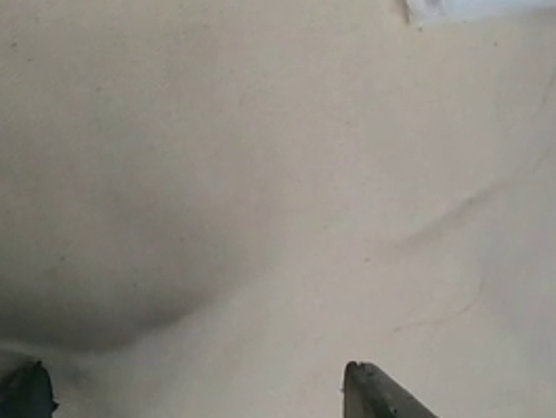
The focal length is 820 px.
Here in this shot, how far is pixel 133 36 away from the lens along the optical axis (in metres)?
0.132

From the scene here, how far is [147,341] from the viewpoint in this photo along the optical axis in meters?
0.165

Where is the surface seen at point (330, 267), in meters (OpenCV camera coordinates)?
(0.013, 0.015, 0.207)

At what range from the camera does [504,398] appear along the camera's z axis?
364mm

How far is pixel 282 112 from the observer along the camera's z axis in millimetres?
168

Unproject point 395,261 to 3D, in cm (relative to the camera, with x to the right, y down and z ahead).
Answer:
(3.3, 1.5, 23.1)

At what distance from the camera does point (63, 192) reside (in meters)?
0.134

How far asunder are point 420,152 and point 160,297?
3.47 inches

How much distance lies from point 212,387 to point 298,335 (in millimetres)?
29

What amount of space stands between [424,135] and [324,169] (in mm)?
40

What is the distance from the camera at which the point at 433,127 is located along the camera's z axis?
0.217 meters

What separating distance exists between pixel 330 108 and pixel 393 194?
45mm

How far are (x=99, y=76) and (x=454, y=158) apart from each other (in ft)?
0.423

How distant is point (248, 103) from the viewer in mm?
159

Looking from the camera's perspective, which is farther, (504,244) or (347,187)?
(504,244)

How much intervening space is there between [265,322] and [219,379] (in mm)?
17

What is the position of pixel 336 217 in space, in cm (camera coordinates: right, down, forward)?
(1.4, 0.2, 20.0)

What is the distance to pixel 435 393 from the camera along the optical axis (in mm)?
298

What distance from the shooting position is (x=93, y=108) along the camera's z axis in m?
0.132
